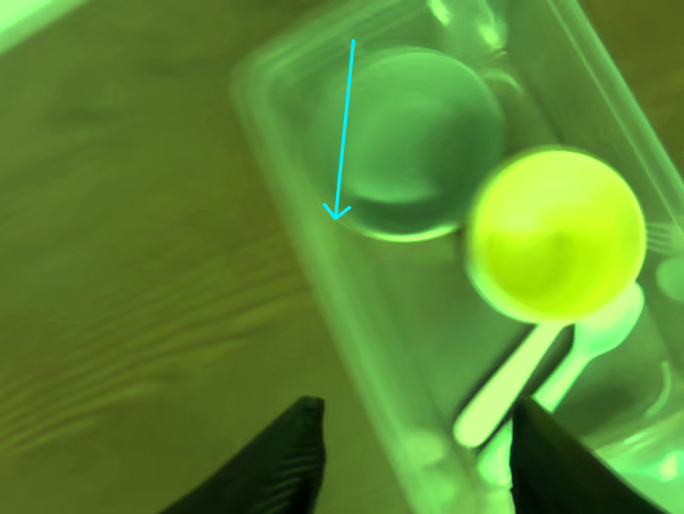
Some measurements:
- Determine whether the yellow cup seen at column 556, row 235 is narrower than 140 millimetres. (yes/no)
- Yes.
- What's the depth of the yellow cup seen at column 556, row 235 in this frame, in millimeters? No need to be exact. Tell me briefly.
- Roughly 257 millimetres from the viewpoint.
